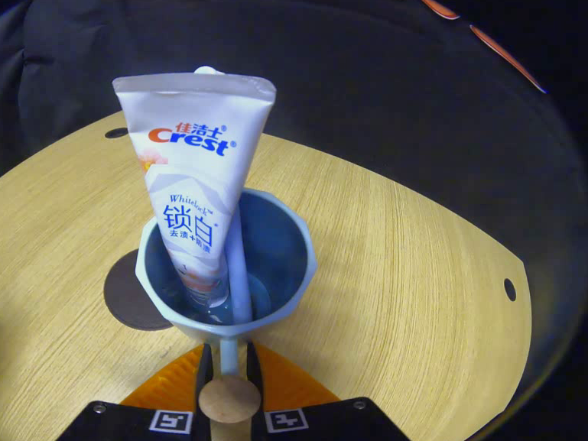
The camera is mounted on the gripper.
Prompt: Roughly how far is the spot at column 189, row 189 from the spot at column 78, row 215 in the actual scene?
(A) 9.3 cm
(B) 5.5 cm
(C) 26.4 cm
(D) 15.6 cm
Response: C

Prompt: How far does the camera sit from the spot at column 189, row 189?
(A) 8.4 cm
(B) 14.7 cm
(C) 25.6 cm
Response: A

Prompt: Determine whether the spot at column 406, row 222 is positioned at a distance of less than 21 cm from the camera.
(A) Yes
(B) No
Response: B

Prompt: I want to know how far the spot at column 381, row 267 is from the spot at column 259, row 224.
(A) 17.9 cm
(B) 9.6 cm
(C) 5.2 cm
(D) 33.3 cm
Response: A

Prompt: Say the depth of the spot at column 381, row 267.
(A) 18.5 cm
(B) 27.6 cm
Response: B

Prompt: Looking at this photo, what's the depth of the spot at column 259, row 224?
(A) 29.1 cm
(B) 16.7 cm
(C) 9.6 cm
(D) 5.5 cm
Response: B

Prompt: Compute the depth of the spot at column 354, row 379 in camera coordinates.
(A) 32.4 cm
(B) 17.3 cm
Response: B

Prompt: From where the camera stands, is the spot at column 78, row 215 or the spot at column 111, row 76 closer?
(A) the spot at column 78, row 215
(B) the spot at column 111, row 76
Response: A

